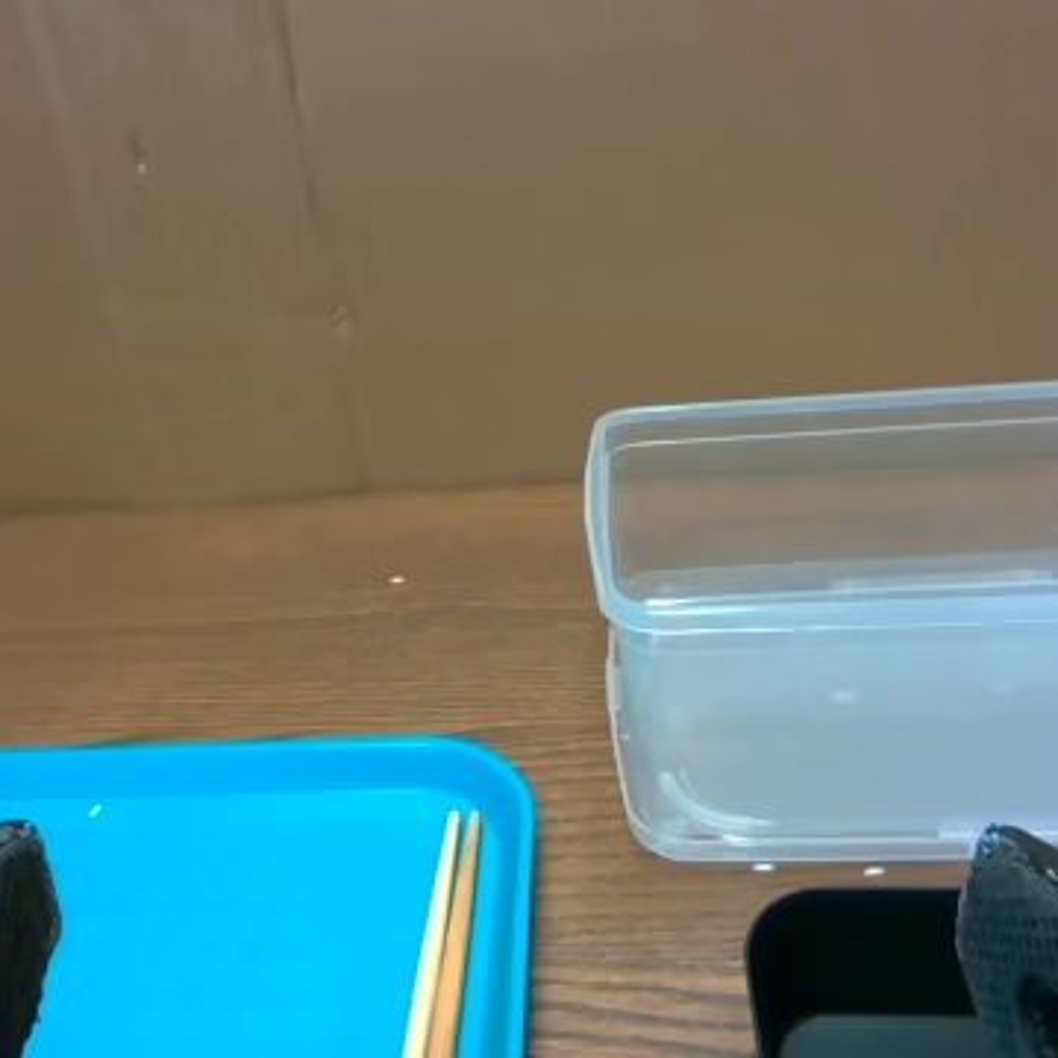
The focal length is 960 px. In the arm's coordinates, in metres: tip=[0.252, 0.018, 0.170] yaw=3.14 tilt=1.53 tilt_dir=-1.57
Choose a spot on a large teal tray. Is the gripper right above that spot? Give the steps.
Large teal tray: at (239, 853)
Going straight down, the gripper lands: below the picture
Gap right in the picture ≈ -0.119 m
Gap up in the picture ≈ 0.194 m
Picture right, in the arm's axes = (cos(yaw), sin(yaw)) = (cos(3.14), sin(3.14)) = (-1.000, 0.002)
Picture up, in the arm's axes = (-sin(yaw), cos(yaw)) = (-0.002, -1.000)
Move = gap right × picture right + gap up × picture up = -0.119 × (-1.000, 0.002) + 0.194 × (-0.002, -1.000) = (0.119, -0.194) m
New position = tip + move = (0.252, 0.018) + (0.119, -0.194) = (0.371, -0.176) m
Distance to move = √(0.119² + (-0.194)²) = 0.228 m
Lined up (within 0.02 m)? 0.228 ≥ 0.02, so no
